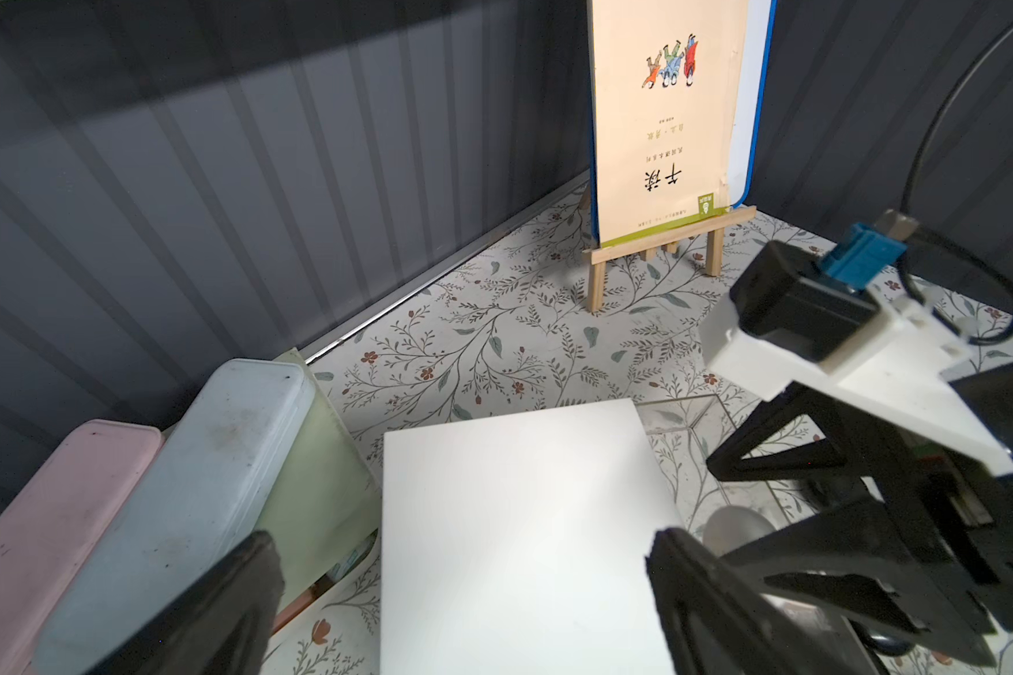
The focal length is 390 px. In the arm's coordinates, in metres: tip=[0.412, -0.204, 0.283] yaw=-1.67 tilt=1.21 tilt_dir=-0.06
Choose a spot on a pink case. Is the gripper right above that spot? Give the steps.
Pink case: at (53, 543)
Where the gripper would land: (486, 624)
Gap right in the picture ≈ -0.279 m
Gap up in the picture ≈ 0.047 m
Picture right, in the arm's axes = (cos(yaw), sin(yaw)) = (cos(-1.67), sin(-1.67)) = (-0.099, -0.995)
Picture up, in the arm's axes = (-sin(yaw), cos(yaw)) = (0.995, -0.099)
Move = gap right × picture right + gap up × picture up = -0.279 × (-0.099, -0.995) + 0.047 × (0.995, -0.099) = (0.074, 0.273) m
New position = tip + move = (0.412, -0.204) + (0.074, 0.273) = (0.486, 0.069) m
Distance to move = √(0.074² + 0.273²) = 0.283 m
Lined up (within 0.02 m)? 0.283 ≥ 0.02, so no
